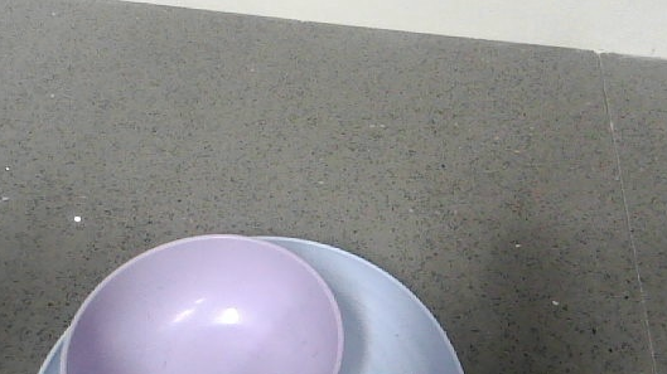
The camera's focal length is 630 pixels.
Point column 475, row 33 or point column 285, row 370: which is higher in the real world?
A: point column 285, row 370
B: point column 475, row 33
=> A: point column 285, row 370
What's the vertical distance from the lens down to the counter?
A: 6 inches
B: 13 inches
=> B: 13 inches
